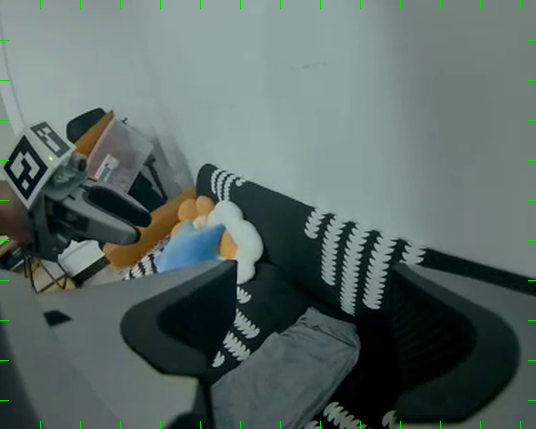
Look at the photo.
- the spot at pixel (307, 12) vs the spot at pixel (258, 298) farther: The spot at pixel (258, 298)
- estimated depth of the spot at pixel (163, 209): 1.07 meters
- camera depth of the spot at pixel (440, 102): 0.21 meters
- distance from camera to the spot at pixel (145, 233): 1.00 meters
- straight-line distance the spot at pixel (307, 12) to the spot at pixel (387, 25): 0.16 meters
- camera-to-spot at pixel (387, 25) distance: 0.19 meters
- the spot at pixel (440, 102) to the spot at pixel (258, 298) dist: 0.76 meters
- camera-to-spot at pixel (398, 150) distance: 0.31 meters
